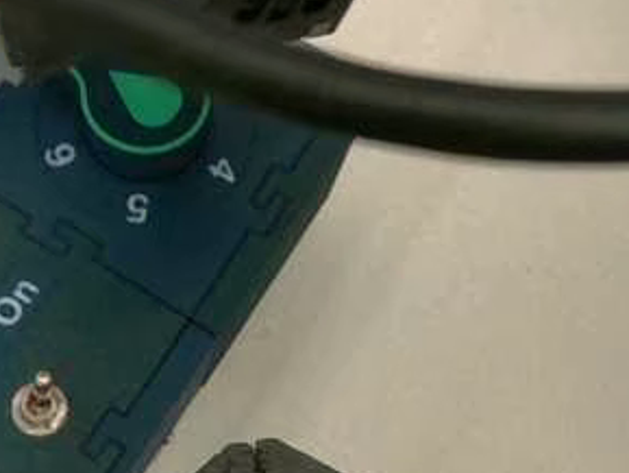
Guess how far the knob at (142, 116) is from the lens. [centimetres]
29.6 cm
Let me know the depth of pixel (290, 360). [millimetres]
387 mm
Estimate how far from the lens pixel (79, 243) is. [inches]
11.7 in
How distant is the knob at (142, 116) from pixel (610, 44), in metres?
0.268 m
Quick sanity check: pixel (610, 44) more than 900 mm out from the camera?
Nope
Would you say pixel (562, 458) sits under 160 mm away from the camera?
Nope
